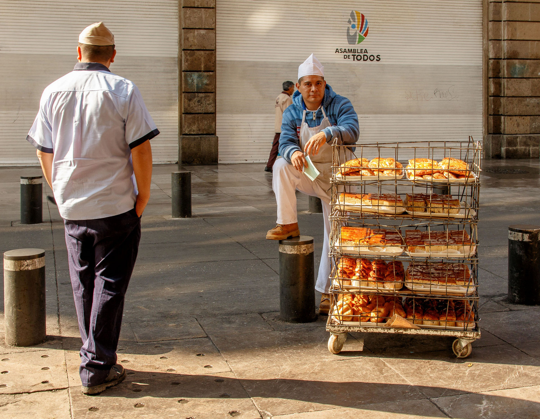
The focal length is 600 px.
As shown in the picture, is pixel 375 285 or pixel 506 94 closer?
pixel 375 285

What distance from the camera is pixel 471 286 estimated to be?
3844 mm

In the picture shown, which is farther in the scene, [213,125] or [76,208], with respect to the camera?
[213,125]

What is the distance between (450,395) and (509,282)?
200 centimetres

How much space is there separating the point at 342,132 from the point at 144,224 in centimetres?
483

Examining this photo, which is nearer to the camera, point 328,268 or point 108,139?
point 108,139

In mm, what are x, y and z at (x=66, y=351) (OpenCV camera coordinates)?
(-1347, 940, 3963)

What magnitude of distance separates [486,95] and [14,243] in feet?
49.3

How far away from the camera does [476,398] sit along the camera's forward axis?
129 inches

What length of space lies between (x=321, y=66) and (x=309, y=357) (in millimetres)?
2110

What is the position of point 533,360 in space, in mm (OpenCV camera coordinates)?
(1663, 957, 3775)

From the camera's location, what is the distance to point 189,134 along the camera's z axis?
1602 centimetres

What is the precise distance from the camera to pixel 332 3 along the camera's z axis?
1689 cm

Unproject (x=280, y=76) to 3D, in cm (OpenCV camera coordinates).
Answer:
(29, -372, 1670)

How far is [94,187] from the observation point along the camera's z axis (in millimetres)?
3285

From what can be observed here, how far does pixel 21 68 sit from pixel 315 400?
46.9 ft

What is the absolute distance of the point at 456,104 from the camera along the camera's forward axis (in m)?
18.1

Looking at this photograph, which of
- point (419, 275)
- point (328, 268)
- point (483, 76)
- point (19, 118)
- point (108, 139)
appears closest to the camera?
point (108, 139)

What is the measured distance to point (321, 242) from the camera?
291 inches

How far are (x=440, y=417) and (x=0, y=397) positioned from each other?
238 centimetres

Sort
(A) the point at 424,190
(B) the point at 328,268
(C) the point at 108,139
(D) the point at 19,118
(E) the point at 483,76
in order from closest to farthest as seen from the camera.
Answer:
(C) the point at 108,139
(B) the point at 328,268
(A) the point at 424,190
(D) the point at 19,118
(E) the point at 483,76

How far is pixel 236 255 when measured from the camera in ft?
21.9

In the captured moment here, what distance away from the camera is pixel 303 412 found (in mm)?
3148
